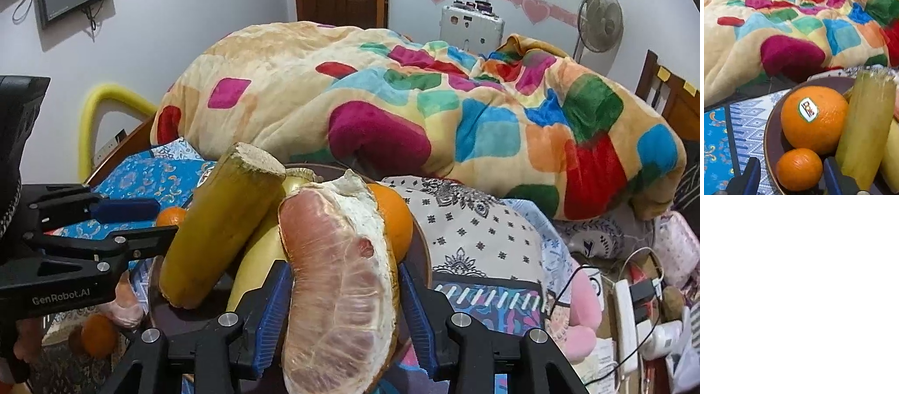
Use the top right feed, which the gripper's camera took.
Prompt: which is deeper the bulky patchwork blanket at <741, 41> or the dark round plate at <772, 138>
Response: the bulky patchwork blanket

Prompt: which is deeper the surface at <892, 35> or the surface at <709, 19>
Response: the surface at <892, 35>

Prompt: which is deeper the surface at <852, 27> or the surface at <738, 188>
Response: the surface at <852, 27>

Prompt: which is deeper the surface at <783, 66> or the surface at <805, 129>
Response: the surface at <783, 66>

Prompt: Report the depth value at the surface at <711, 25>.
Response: Roughly 40.3cm.

